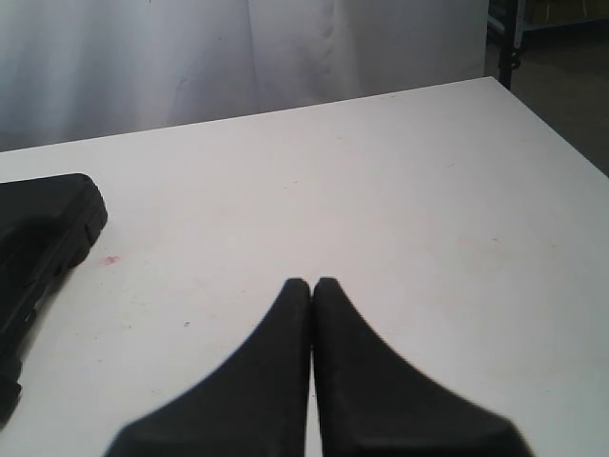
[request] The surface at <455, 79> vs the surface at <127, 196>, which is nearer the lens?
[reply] The surface at <127, 196>
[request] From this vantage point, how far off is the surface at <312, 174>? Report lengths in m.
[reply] About 0.526m
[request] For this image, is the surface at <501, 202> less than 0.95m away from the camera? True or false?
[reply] True
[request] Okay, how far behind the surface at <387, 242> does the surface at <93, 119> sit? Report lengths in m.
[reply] About 0.445m
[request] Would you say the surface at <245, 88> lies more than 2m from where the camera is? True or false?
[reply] False
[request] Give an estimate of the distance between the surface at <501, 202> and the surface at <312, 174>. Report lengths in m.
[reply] About 0.197m
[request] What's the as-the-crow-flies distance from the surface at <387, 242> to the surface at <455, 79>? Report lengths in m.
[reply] About 0.523m
